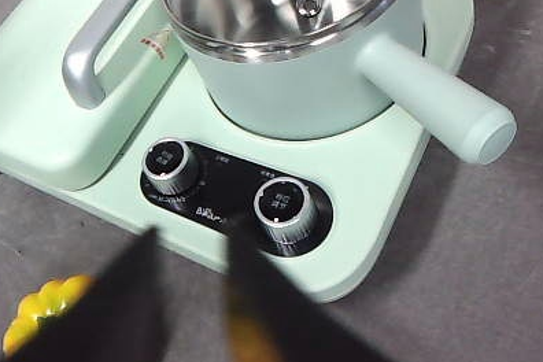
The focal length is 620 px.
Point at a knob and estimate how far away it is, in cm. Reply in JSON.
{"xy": [170, 169], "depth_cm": 39.3}
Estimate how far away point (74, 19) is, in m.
0.496
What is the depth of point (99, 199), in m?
0.421
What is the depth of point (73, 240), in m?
0.475
